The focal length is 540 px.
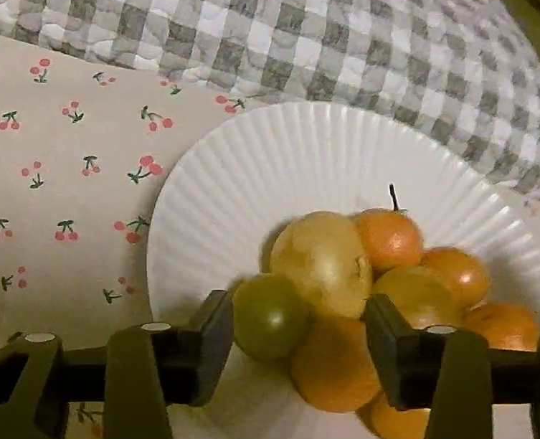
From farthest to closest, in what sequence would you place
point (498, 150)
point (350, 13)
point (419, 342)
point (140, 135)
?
point (498, 150)
point (350, 13)
point (140, 135)
point (419, 342)

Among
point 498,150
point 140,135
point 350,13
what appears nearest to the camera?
point 140,135

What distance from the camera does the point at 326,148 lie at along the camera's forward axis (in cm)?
26.8

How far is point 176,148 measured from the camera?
272 millimetres

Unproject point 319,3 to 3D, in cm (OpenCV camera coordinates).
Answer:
(2.9, -13.2, 30.7)

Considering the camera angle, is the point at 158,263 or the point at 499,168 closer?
the point at 158,263

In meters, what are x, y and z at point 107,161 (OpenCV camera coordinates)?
(-0.080, -0.028, 0.254)

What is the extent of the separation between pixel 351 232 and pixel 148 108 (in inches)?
5.04

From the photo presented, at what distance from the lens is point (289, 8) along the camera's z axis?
0.983 ft

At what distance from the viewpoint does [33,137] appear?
24.3 centimetres

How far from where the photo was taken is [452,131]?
1.120 feet

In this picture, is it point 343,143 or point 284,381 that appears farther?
point 343,143

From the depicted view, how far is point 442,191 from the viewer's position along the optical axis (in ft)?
0.93

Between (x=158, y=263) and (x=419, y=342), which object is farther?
(x=158, y=263)

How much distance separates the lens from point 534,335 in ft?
0.68

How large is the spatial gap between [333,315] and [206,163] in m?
0.08

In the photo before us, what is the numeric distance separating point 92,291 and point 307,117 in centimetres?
13.3

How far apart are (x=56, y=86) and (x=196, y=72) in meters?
0.08

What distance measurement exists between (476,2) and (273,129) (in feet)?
0.90

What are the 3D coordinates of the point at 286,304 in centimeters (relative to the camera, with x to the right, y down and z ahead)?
(0.6, 3.0, 19.0)

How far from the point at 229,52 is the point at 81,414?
8.19 inches

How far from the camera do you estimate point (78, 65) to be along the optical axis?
280mm

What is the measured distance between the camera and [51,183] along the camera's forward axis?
0.24 metres
